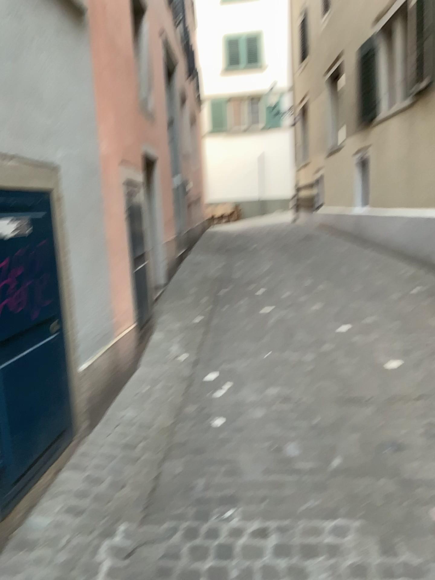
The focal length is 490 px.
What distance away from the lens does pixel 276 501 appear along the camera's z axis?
2141 millimetres

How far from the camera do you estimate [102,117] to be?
2969 mm

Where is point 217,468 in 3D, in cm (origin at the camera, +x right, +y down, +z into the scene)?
(0, 89, 240)

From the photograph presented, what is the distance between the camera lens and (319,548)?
186 centimetres

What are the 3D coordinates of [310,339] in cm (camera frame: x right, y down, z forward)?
(77, 43, 409)

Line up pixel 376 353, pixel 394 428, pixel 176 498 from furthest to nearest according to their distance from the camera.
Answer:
pixel 376 353 → pixel 394 428 → pixel 176 498

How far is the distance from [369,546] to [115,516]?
1041 mm

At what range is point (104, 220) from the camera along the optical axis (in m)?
3.02

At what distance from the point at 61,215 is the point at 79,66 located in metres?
0.91

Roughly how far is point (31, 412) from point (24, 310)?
1.43 feet

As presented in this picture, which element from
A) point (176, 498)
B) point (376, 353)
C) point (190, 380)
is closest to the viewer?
point (176, 498)

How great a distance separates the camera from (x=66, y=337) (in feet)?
7.95

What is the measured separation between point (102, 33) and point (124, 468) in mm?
2561

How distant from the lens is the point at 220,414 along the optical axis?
2.94 m

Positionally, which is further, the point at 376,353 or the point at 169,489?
the point at 376,353

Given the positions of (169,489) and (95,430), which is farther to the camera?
(95,430)

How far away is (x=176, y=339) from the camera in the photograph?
4254mm

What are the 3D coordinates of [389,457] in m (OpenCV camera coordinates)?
(0.84, 0.83, 2.39)

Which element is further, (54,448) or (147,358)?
(147,358)

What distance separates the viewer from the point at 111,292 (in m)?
3.10

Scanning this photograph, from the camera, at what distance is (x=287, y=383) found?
331cm

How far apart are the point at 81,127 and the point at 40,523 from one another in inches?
78.7

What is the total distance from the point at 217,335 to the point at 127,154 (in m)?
1.74
